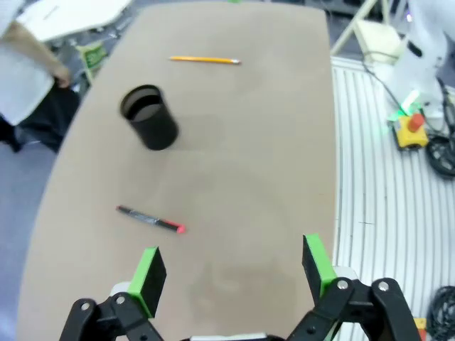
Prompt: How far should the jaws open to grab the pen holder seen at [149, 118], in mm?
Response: 69 mm

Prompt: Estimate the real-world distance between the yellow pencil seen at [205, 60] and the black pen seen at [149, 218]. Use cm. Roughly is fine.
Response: 39 cm

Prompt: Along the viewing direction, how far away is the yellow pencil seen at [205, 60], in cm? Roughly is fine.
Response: 58 cm

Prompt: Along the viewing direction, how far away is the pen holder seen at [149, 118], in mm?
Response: 406 mm

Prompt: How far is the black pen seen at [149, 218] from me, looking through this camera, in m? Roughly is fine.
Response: 0.43 m

